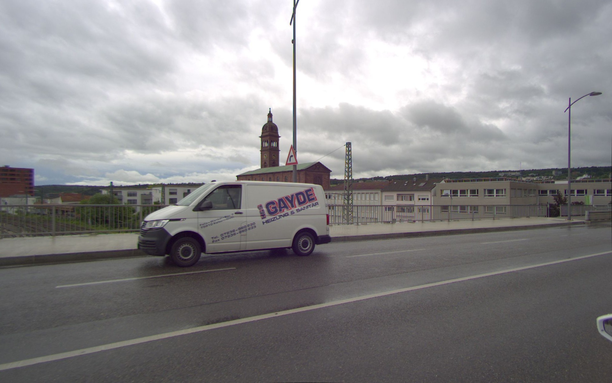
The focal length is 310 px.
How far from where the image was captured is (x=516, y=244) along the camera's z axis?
989 centimetres

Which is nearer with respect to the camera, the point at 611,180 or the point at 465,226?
the point at 465,226

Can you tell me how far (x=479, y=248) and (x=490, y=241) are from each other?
2.02 meters

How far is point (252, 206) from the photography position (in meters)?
7.67

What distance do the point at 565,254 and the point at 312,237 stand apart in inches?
260

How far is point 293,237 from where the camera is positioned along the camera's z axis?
8.19 m

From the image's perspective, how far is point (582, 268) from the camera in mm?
6605

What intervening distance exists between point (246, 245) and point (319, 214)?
2.18 metres

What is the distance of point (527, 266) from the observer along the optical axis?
21.9ft

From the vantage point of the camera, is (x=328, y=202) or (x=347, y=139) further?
(x=347, y=139)

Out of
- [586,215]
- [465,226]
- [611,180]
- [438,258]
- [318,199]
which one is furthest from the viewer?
[611,180]

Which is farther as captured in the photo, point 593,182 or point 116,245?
point 593,182

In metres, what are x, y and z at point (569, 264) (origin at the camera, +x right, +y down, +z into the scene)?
(5.83, 1.51, 7.00)

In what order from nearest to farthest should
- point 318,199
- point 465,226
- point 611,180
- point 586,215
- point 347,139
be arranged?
1. point 318,199
2. point 465,226
3. point 586,215
4. point 347,139
5. point 611,180

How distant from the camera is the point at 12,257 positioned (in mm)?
7177

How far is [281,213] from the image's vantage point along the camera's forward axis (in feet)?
26.4

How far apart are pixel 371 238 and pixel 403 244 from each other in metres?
1.53

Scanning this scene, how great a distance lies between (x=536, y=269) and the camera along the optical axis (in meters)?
6.53

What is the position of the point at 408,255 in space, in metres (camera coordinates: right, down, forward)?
(2.46, 1.46, 7.72)

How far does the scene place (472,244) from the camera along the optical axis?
9.78 m

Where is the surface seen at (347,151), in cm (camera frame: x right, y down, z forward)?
(446, -459, 3527)

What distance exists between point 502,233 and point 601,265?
23.6ft

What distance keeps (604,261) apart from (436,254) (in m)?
3.80
